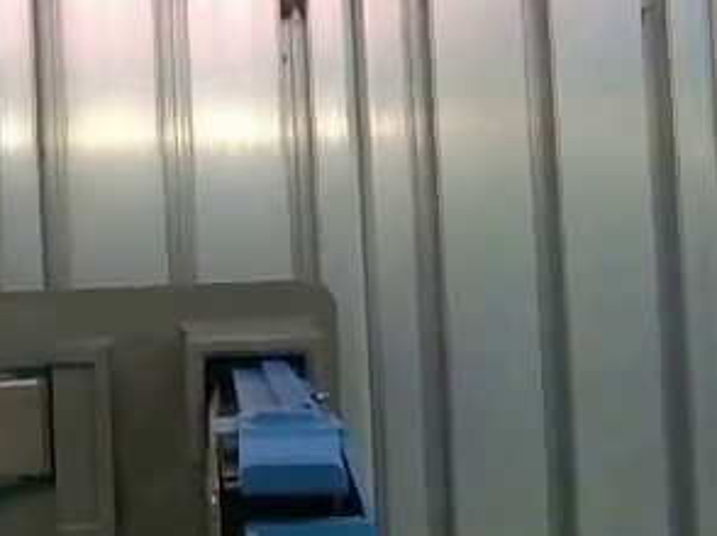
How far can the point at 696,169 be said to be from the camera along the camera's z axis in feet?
1.10

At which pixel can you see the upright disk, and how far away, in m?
(288, 471), 0.150 m

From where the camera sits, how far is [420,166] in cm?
32.2

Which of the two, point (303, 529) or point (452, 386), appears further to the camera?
point (452, 386)

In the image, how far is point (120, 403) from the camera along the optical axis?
29.5cm

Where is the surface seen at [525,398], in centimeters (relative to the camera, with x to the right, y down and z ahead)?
(5.3, 4.2, 32.6)

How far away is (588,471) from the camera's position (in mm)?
329

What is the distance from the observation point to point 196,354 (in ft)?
0.90

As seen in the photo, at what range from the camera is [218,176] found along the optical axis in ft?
1.02

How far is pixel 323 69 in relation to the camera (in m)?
0.32

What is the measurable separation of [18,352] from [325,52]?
137 millimetres

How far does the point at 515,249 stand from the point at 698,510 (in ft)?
0.34

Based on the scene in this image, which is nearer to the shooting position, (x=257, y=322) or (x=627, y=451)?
(x=257, y=322)

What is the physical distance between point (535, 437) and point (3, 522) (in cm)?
17.1

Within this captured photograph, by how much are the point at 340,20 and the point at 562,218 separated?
97 mm

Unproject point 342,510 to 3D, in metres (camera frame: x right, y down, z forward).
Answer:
(-0.003, 0.039, 0.158)

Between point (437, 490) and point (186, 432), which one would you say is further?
point (437, 490)

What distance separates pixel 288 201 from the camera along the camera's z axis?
31.4 centimetres
